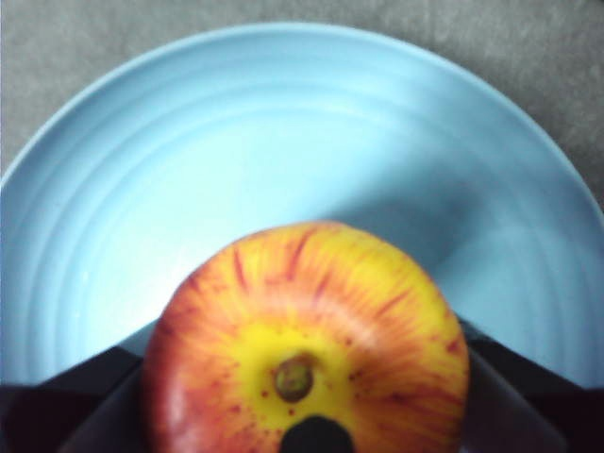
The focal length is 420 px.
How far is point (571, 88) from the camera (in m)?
0.145
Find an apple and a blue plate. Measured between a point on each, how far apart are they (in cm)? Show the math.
Apple: pixel (307, 344), depth ~ 8.1 cm
Blue plate: pixel (190, 160), depth ~ 14.5 cm
Difference in the image plane ~ 6.0 cm
Depth difference = 14.5 - 8.1 = 6.4 cm
Distance = sqrt(difference in the image plane**2 + depth difference**2) = sqrt(6.0**2 + 6.4**2) = 8.8 cm
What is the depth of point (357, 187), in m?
0.144
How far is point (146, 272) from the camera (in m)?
0.149
